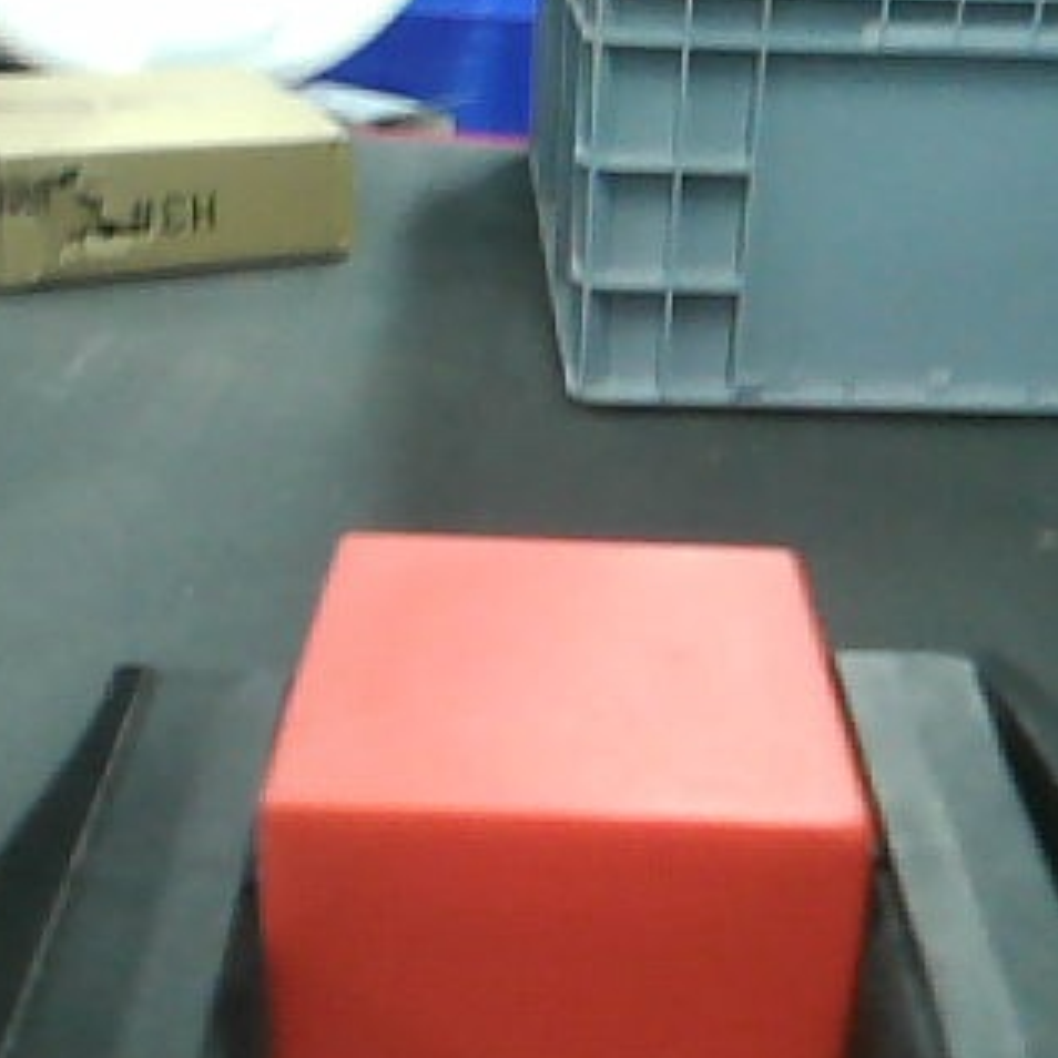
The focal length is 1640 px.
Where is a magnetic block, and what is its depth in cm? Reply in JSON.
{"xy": [563, 823], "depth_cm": 9.2}
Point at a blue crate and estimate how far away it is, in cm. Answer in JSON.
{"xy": [454, 51], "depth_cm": 166.8}
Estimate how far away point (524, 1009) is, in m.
0.096
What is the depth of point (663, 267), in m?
0.829
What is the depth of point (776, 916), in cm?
9.3
